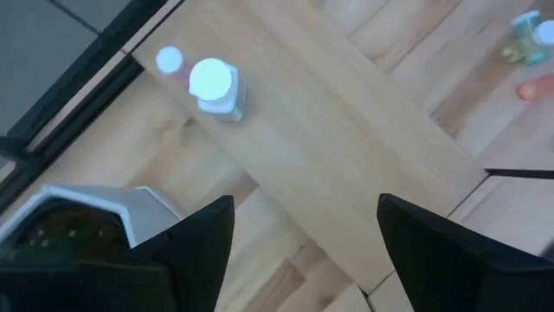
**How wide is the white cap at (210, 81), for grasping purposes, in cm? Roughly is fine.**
roughly 4 cm

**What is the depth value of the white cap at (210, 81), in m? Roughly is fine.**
roughly 0.25 m

